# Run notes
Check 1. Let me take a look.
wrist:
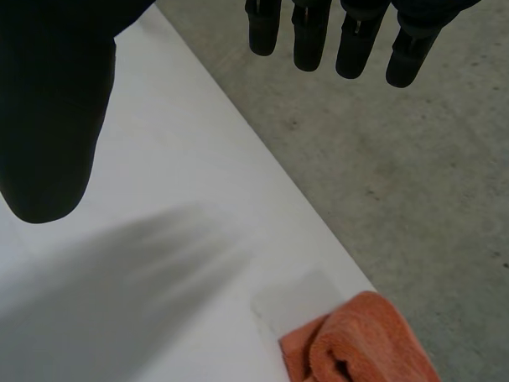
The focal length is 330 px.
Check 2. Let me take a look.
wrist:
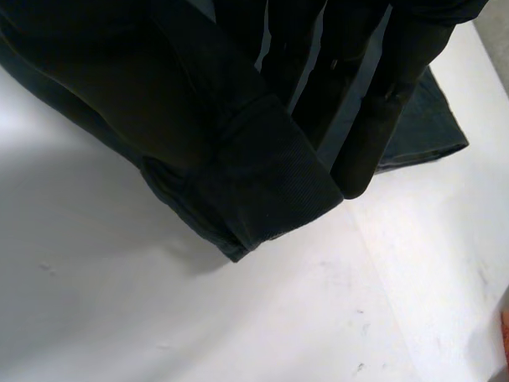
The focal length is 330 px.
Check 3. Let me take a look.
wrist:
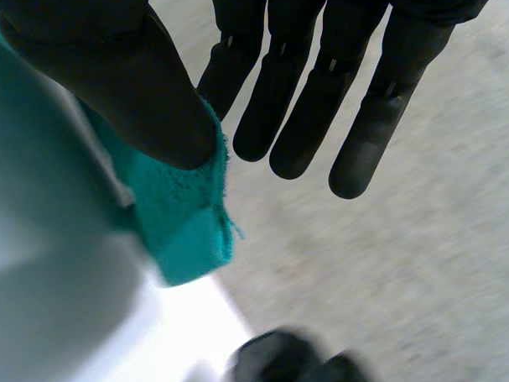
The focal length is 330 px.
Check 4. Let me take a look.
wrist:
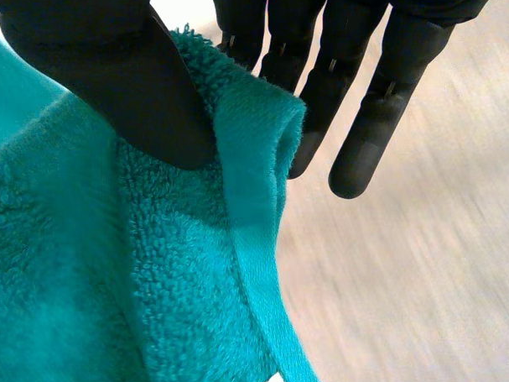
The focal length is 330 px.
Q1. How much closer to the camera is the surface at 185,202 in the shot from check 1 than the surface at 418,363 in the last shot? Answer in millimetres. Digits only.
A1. 160

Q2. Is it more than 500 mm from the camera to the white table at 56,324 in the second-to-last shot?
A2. no

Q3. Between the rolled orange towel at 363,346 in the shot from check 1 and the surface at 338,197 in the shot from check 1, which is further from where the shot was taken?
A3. surface at 338,197 in the shot from check 1

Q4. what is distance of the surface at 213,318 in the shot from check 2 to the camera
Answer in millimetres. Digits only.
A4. 172

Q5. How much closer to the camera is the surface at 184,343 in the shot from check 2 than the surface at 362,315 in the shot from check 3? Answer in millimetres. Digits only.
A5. 383

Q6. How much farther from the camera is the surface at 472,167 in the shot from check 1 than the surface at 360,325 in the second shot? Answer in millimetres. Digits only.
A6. 340

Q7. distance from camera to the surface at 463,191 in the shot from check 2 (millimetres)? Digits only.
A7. 376

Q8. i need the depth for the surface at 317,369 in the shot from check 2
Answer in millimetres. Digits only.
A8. 199

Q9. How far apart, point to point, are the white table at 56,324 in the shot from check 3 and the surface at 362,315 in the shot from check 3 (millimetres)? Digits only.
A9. 453

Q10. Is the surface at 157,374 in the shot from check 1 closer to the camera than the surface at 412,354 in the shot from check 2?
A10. yes

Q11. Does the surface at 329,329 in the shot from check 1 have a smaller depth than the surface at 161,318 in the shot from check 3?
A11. yes

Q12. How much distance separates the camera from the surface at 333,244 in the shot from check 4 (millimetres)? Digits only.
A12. 593

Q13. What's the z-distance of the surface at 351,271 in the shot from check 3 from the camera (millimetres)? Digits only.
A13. 542

